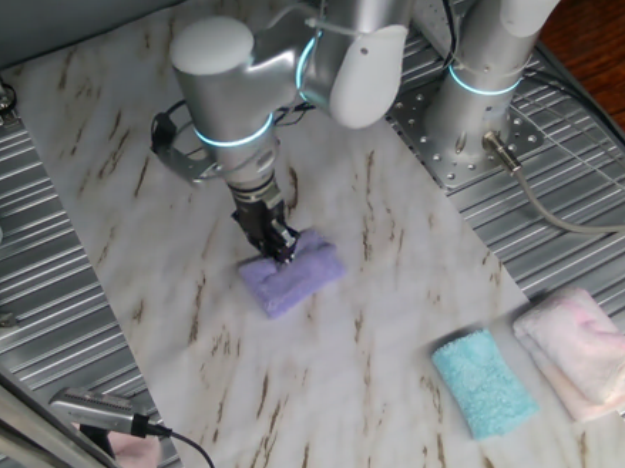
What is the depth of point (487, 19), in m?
0.965
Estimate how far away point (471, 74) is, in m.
1.060
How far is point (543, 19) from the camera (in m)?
0.960
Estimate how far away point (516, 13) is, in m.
0.921
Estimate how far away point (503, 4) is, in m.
0.918
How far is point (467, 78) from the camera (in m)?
1.073
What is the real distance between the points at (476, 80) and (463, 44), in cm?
6.2
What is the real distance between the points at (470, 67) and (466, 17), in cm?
7.7
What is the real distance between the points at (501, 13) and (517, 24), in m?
0.030
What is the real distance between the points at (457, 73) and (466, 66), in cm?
3.1
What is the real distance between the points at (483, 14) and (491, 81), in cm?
12.2
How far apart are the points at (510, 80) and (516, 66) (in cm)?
3.3
